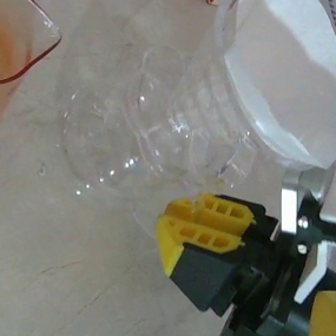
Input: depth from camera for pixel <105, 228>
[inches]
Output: 14.3 inches.
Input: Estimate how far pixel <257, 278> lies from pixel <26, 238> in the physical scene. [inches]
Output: 6.1 inches.
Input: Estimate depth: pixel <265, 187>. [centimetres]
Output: 52.8 centimetres.
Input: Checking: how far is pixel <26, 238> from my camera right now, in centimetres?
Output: 31.4 centimetres.
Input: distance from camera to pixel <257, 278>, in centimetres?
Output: 29.1 centimetres.
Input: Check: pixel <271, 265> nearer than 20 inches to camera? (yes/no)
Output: Yes.
